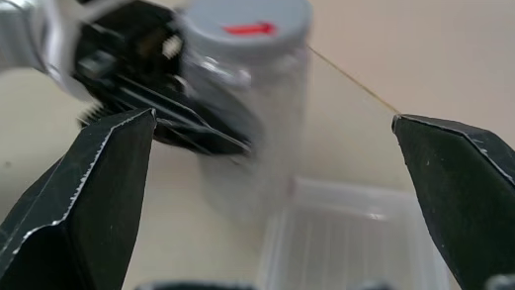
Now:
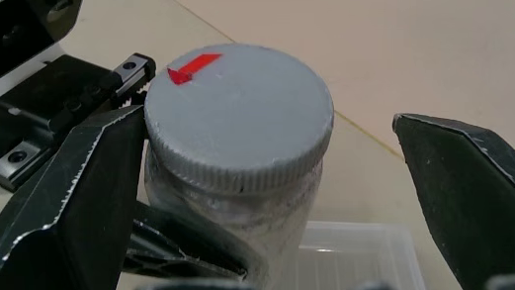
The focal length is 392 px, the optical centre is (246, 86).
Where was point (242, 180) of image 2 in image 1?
moved
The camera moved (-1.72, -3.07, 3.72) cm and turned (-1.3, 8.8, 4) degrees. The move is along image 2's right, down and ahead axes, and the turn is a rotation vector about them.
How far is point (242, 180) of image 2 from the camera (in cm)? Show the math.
Match in image 1: it moved, so can't triangulate
Estimated depth ≈ 8.7 cm
